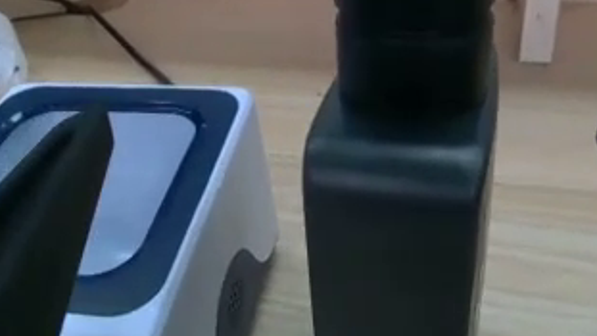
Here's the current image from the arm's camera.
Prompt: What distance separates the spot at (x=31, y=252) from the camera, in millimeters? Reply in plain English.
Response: The distance from the camera to the spot at (x=31, y=252) is 87 millimeters.

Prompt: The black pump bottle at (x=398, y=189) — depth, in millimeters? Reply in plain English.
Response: The black pump bottle at (x=398, y=189) appears at a camera distance of 110 millimeters.

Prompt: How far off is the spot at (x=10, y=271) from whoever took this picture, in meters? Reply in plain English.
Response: The spot at (x=10, y=271) sits 0.081 meters from the camera.

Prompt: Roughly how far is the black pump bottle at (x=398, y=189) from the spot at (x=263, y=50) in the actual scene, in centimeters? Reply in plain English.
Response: The distance separating the black pump bottle at (x=398, y=189) and the spot at (x=263, y=50) is roughly 30.6 centimeters.

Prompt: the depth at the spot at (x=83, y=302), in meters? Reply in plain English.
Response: The estimated depth of the spot at (x=83, y=302) from the camera is 0.147 meters.

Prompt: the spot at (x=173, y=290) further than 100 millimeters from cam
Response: yes

